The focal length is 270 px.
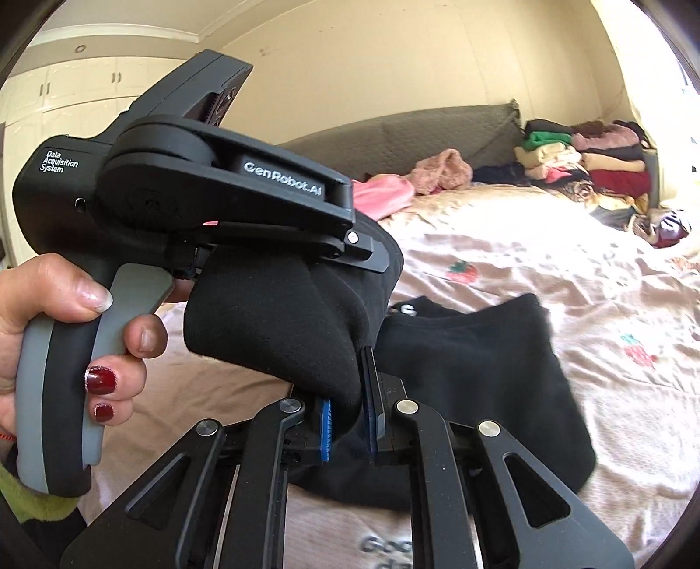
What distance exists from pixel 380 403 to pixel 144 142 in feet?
0.332

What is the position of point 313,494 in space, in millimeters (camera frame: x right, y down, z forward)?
(-24, 147, 148)

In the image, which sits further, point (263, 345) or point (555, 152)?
point (555, 152)

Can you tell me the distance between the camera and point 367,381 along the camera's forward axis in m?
0.091

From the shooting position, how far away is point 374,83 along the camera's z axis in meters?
1.791

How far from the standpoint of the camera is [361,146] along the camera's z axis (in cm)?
190.7

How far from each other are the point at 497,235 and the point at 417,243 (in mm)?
218

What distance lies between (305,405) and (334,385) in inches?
0.47

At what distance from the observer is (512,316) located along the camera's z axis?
234 mm

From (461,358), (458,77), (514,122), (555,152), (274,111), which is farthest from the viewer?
(274,111)

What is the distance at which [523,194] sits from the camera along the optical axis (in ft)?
3.396

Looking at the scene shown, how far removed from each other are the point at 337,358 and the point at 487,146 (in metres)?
2.042

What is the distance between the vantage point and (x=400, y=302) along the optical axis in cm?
34.5

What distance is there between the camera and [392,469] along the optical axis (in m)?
0.155

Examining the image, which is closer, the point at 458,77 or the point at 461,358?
the point at 461,358

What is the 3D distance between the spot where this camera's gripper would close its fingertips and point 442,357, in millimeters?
129

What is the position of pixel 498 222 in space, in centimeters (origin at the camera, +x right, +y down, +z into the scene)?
(43.8, -18.8, 68.1)

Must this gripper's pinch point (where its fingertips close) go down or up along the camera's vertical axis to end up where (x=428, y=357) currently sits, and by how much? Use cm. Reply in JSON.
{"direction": "down", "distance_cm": 2.7}

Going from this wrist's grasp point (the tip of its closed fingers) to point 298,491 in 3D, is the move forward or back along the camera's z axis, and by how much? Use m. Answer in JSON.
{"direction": "forward", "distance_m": 0.022}

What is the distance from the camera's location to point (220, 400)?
26.2 cm

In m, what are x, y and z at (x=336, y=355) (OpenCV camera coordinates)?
(-0.004, 0.023, 0.090)

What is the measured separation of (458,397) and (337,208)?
179mm

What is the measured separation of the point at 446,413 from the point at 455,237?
1.484ft

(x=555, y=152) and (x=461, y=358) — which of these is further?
(x=555, y=152)

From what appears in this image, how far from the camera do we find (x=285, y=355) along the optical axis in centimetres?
8.4

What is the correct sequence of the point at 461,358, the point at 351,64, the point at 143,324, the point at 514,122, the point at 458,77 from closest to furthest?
the point at 143,324 → the point at 461,358 → the point at 514,122 → the point at 458,77 → the point at 351,64

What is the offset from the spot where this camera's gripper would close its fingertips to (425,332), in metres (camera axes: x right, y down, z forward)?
(0.083, 0.013, 0.154)
